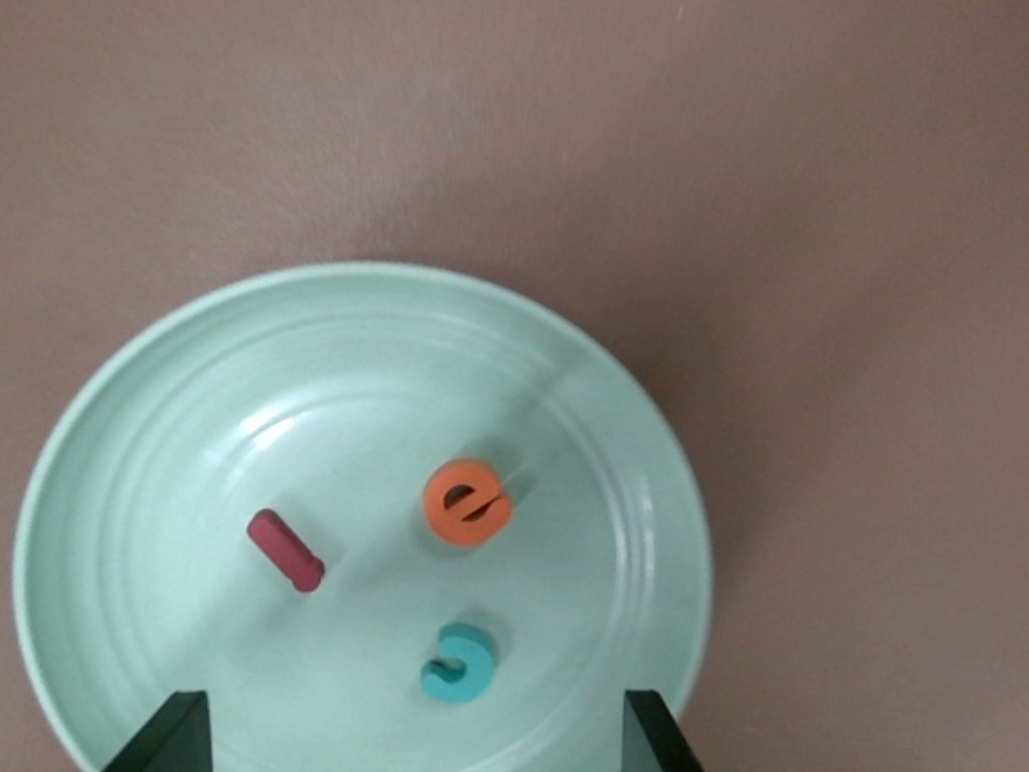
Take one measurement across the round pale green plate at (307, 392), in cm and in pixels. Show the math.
True size ~ 19.4 cm
Edge pixels: (15, 564), (709, 564)
Size in the image = 709 - 15 = 694 px
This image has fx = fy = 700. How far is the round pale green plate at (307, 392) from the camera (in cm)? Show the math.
Distance from the camera = focal length * true size / size in the image = 700 * 19.4 / 694 = 19.6 cm
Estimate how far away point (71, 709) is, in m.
0.202
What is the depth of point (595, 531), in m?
0.214
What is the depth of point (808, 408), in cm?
22.3
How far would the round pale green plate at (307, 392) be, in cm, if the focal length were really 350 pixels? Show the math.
Distance from the camera = focal length * true size / size in the image = 350 * 19.4 / 694 = 9.8 cm
